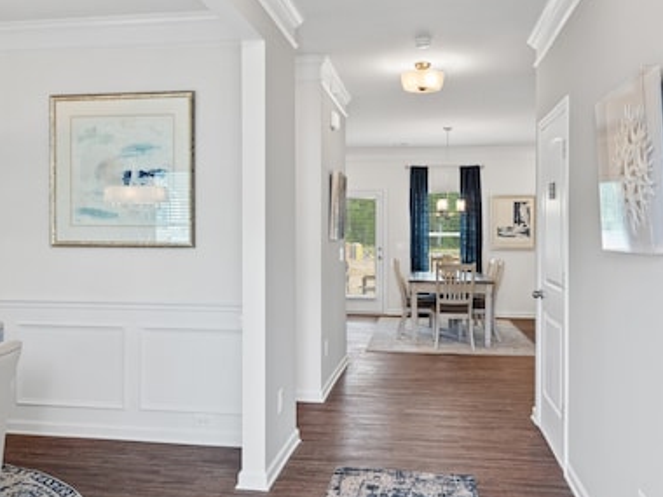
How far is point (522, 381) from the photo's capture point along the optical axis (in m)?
5.25

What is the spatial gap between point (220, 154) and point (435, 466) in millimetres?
2239

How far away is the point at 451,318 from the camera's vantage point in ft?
22.3

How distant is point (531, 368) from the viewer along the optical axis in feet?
18.7

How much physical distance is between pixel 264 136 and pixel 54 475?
217cm

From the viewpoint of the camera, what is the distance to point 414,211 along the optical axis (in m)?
9.40

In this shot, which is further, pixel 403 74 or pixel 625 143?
pixel 403 74

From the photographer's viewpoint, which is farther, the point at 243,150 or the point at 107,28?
the point at 107,28

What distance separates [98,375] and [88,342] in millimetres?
224

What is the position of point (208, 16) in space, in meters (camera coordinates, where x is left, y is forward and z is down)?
(0.74, 3.46, -1.39)

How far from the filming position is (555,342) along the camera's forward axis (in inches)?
137

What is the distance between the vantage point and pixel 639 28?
2.04 metres

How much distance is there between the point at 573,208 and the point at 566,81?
0.70 metres

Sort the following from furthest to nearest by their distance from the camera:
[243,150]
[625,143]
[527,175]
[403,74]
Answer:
[527,175]
[403,74]
[243,150]
[625,143]

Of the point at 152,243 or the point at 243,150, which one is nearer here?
the point at 243,150

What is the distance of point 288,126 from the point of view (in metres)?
3.50

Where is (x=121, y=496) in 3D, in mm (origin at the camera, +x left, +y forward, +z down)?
(1062, 2899, 1251)

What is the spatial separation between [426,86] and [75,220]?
2.63 metres

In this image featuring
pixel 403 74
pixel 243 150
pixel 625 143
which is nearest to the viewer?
pixel 625 143

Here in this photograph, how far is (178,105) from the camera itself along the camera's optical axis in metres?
3.56

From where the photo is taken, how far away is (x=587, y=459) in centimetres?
274

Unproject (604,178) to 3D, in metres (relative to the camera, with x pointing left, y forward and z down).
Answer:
(-1.10, 2.33, -0.28)

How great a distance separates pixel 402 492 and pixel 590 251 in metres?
1.52
